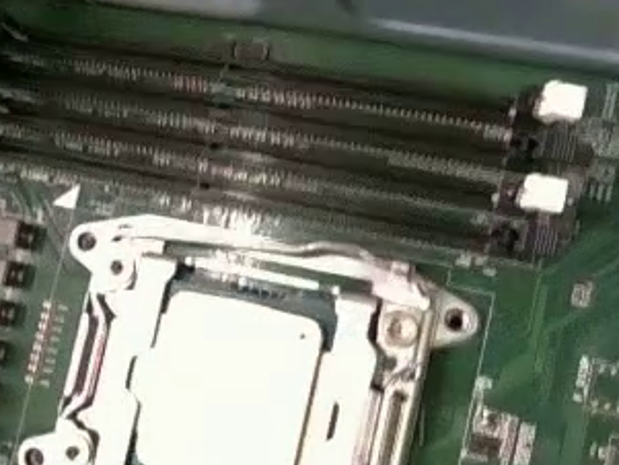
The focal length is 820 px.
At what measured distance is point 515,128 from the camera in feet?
0.62

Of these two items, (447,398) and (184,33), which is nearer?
(447,398)

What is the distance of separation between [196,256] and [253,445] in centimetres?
4.8

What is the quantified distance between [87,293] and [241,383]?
0.05 metres

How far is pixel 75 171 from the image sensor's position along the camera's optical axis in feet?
0.69

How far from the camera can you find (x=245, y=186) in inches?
7.93

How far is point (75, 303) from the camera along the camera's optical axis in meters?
0.20

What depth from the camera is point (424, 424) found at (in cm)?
18.7

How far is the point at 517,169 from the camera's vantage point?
0.18 m

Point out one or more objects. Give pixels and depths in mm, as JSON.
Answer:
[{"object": "cpu", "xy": [231, 391], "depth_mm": 187}]

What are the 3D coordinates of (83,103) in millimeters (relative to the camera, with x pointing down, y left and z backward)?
(-34, 60, -213)

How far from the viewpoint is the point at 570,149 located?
0.17m

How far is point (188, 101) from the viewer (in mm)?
208

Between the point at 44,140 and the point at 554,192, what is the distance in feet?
0.42

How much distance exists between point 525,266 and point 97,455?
0.11 m

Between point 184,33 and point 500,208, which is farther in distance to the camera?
point 184,33

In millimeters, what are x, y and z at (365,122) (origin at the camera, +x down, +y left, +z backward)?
(-26, -13, -199)
